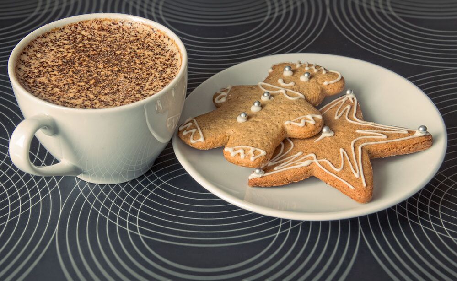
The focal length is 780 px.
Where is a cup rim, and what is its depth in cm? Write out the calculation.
Pixel: (91, 17)
Edge pixels: (8, 61), (186, 56)
Size in pixels = sqrt((186 - 8)^2 + (61 - 56)^2) = 178 px
Physical size: about 10.3 cm
Depth = focal length * physical size / size in pixels = 780 * 10.3 / 178 = 45.1 cm
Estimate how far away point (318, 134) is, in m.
0.45
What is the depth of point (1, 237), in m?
0.43
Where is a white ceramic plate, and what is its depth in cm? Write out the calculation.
Pixel: (312, 191)
Edge pixels: (176, 156), (445, 132)
Size in pixels = sqrt((445 - 176)^2 + (156 - 132)^2) = 270 px
Physical size: about 15.3 cm
Depth = focal length * physical size / size in pixels = 780 * 15.3 / 270 = 44.2 cm
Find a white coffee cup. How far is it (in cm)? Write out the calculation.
Pixel: (97, 128)
Edge pixels: (12, 135), (180, 113)
Size in pixels = sqrt((180 - 12)^2 + (135 - 113)^2) = 169 px
Physical size: about 9.1 cm
Depth = focal length * physical size / size in pixels = 780 * 9.1 / 169 = 42.0 cm
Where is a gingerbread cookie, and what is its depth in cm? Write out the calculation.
Pixel: (341, 151)
Edge pixels: (250, 176), (426, 129)
Size in pixels = sqrt((426 - 250)^2 + (176 - 129)^2) = 182 px
Physical size: about 10.2 cm
Depth = focal length * physical size / size in pixels = 780 * 10.2 / 182 = 43.7 cm
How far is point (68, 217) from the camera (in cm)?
43.8
